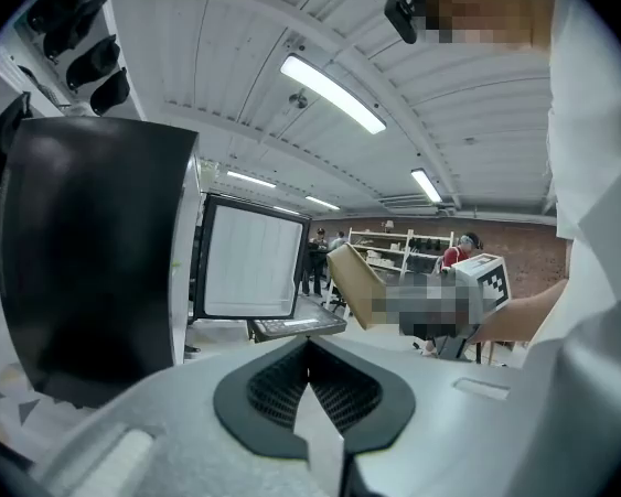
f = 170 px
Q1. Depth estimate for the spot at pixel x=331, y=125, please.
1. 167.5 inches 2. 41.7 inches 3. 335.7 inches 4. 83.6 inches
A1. 4

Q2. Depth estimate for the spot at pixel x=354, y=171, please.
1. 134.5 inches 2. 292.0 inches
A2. 1

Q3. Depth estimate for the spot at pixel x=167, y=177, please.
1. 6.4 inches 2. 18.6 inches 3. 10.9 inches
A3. 1

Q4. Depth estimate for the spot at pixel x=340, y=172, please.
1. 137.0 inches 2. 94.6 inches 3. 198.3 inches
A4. 1

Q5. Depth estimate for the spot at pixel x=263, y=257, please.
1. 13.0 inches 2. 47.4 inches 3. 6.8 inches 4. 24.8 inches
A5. 4

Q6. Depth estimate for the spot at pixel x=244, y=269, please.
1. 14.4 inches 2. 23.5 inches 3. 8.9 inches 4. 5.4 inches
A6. 2

